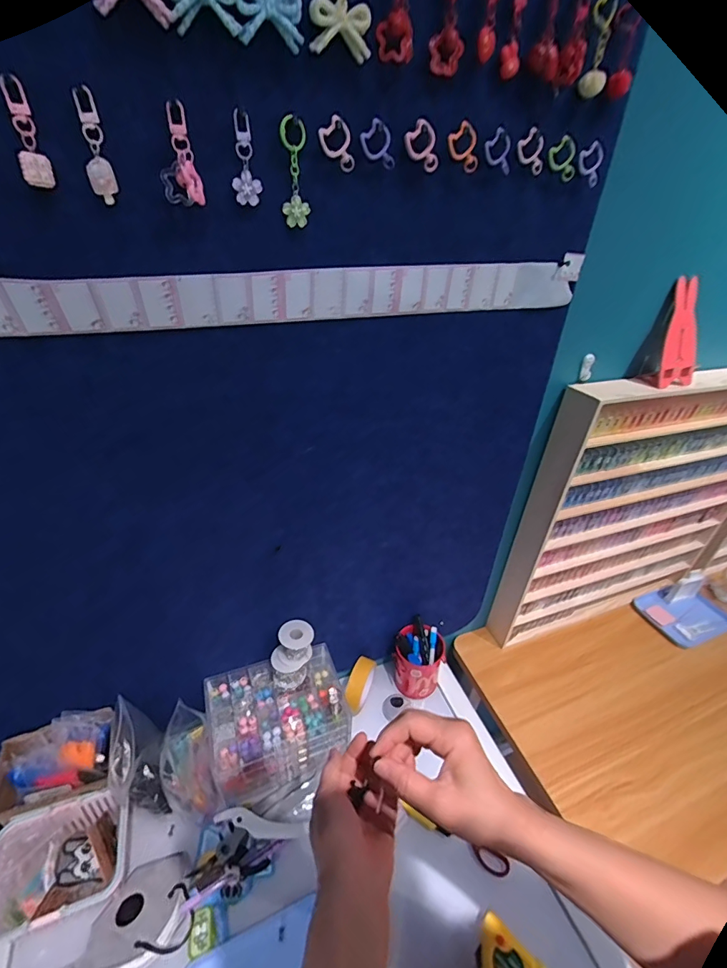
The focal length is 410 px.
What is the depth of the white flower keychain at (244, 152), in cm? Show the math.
Endpoints: (234, 110), (253, 207)
Physical size ≈ 8.3 cm
Apparent size = √((253 - 234)² + (207 - 110)²) = 99 px
Depth = focal length · physical size / apparent size = 410 · 8.3 / 99 = 34.4 cm
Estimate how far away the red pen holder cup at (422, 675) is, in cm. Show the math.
Endpoints: (413, 622), (413, 700)
Physical size ≈ 15.3 cm
Apparent size = 700 - 622 = 78 px
Depth = focal length · physical size / apparent size = 410 · 15.3 / 78 = 80.4 cm
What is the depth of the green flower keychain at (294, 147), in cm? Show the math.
Endpoints: (292, 113), (296, 229)
Physical size ≈ 10.2 cm
Apparent size = √((296 - 292)² + (229 - 113)²) = 116 px
Depth = focal length · physical size / apparent size = 410 · 10.2 / 116 = 36.1 cm
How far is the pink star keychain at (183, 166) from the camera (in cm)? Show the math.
Endpoints: (167, 101), (192, 206)
Physical size ≈ 8.4 cm
Apparent size = √((192 - 167)² + (206 - 101)²) = 108 px
Depth = focal length · physical size / apparent size = 410 · 8.4 / 108 = 31.9 cm
